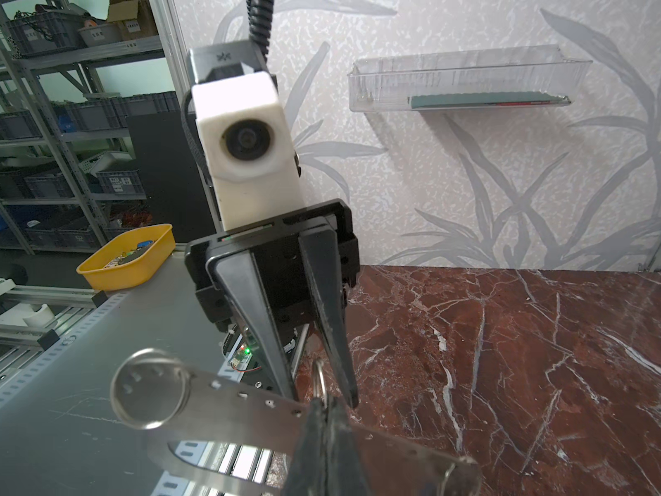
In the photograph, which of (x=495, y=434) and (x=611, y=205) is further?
(x=611, y=205)

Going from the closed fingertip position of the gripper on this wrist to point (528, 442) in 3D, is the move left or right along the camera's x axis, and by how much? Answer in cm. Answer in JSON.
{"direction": "right", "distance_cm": 24.6}

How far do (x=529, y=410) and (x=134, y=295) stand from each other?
79.4 cm

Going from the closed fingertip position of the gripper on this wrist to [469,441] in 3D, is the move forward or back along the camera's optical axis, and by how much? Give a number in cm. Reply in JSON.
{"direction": "forward", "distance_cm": 25.9}

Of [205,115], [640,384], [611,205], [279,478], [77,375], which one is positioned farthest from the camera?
[611,205]

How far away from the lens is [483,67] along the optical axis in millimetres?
467

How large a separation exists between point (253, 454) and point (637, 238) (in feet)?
2.783

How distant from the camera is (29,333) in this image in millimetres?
550

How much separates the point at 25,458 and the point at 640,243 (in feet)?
3.782

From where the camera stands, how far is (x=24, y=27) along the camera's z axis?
1.758 metres

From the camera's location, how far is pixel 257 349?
151 mm

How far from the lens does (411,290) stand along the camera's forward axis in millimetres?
603

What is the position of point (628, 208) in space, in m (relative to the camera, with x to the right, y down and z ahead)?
(0.619, -0.077, 0.600)

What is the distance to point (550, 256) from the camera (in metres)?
0.676

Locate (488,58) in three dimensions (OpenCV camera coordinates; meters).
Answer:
(0.286, -0.323, 0.520)

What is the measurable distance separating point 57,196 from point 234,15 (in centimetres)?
288.0

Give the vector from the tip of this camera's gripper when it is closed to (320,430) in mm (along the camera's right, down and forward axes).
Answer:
(1, -5, -18)

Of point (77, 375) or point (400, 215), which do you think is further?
point (400, 215)

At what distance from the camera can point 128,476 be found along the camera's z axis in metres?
0.341

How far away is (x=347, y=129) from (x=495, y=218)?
39.0 cm

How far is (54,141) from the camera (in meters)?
2.117

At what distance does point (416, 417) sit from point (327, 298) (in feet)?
1.105

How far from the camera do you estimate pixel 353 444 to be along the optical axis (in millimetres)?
71

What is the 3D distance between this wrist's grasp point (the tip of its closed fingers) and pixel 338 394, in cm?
34.6

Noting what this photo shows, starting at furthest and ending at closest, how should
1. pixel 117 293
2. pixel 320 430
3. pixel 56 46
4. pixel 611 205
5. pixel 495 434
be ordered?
pixel 56 46, pixel 117 293, pixel 611 205, pixel 495 434, pixel 320 430

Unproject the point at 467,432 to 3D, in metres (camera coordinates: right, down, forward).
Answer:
(0.174, 0.221, 0.360)

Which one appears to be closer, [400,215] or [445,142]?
[445,142]
